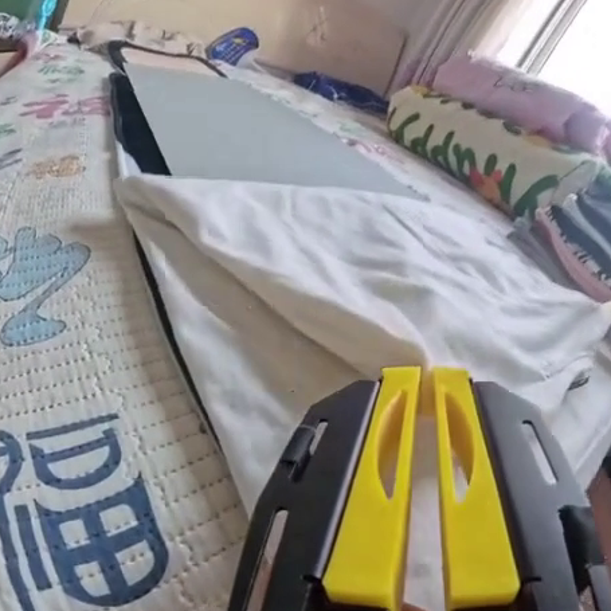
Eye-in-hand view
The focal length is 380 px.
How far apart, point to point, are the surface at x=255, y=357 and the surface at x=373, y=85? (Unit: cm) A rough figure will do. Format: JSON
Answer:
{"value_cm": 306}
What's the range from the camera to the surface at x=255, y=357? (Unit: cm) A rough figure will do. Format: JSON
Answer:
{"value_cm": 25}
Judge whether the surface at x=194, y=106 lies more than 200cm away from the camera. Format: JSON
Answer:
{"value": false}
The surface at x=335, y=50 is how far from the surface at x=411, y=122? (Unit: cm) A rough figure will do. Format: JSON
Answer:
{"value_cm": 133}
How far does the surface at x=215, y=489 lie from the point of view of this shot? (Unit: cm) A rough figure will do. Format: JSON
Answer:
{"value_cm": 20}
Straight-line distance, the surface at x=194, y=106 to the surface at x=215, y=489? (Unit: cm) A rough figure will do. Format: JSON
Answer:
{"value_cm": 88}
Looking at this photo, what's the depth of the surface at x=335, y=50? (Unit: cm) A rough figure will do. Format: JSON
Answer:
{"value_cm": 245}
